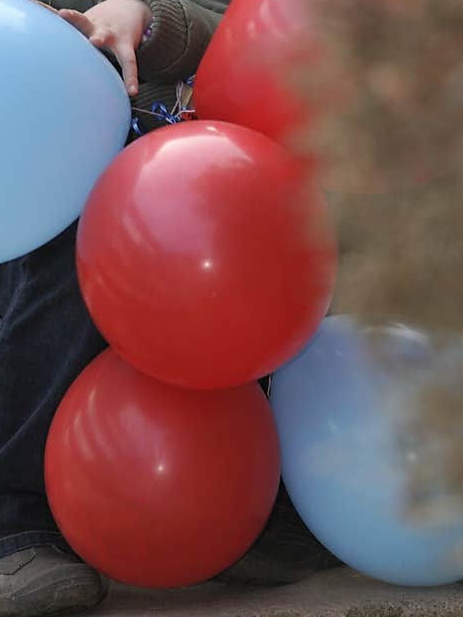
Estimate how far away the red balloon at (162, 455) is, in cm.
246.9
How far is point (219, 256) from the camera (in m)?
2.406
